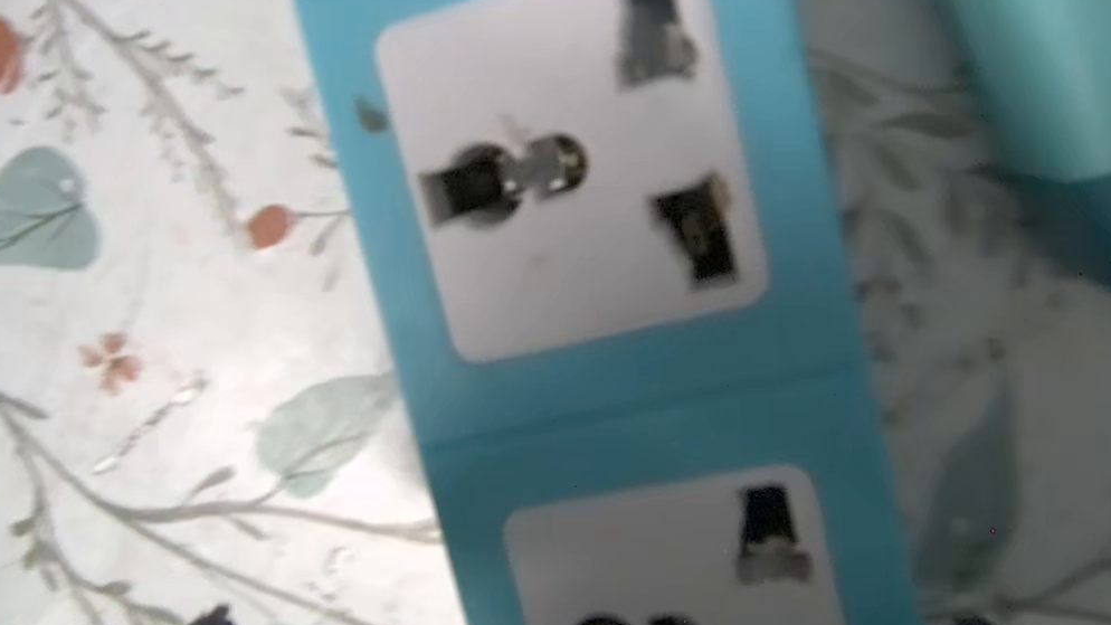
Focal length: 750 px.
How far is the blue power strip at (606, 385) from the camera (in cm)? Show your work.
Real span ≈ 4.7 cm
Edges: (413, 425), (859, 333)
Span in pixels = √((859 - 413)² + (425 - 333)²) = 455 px
Distance from the camera = focal length × real span / span in pixels = 750 × 4.7 / 455 = 7.7 cm
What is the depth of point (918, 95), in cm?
9.6
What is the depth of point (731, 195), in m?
0.072
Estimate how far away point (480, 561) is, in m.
0.082
